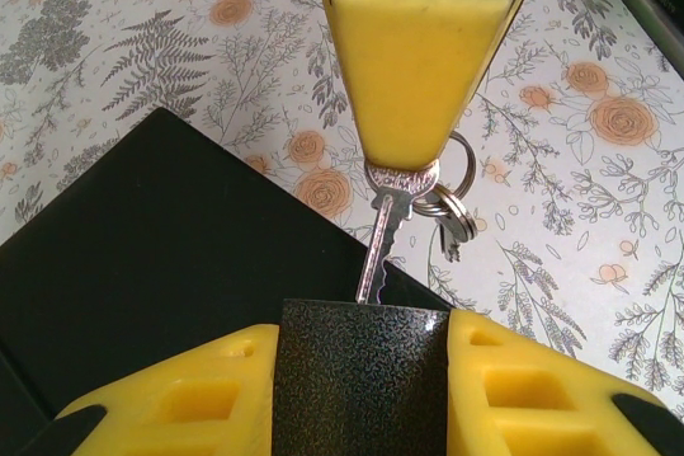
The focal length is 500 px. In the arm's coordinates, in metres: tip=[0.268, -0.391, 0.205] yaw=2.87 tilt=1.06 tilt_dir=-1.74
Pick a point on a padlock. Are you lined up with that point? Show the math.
Padlock: at (366, 372)
Spot straight below the gripper: (356, 344)
Offset right in the picture ≈ 0.003 m
Offset up in the picture ≈ -0.006 m
Picture right, in the arm's axes = (cos(yaw), sin(yaw)) = (cos(2.87), sin(2.87)) = (-0.963, 0.268)
Picture up, in the arm's axes = (-sin(yaw), cos(yaw)) = (-0.268, -0.963)
Move = offset right · picture right + offset up · picture up = 0.003 · (-0.963, 0.268) + (-0.006) · (-0.268, -0.963) = (-0.001, 0.007) m
Target = tip + move = (0.268, -0.391) + (-0.001, 0.007) = (0.267, -0.384) m
Length of the move = √((-0.001)² + 0.007²) = 0.007 m
Lined up (within 0.02 m)? 0.007 < 0.02, so yes
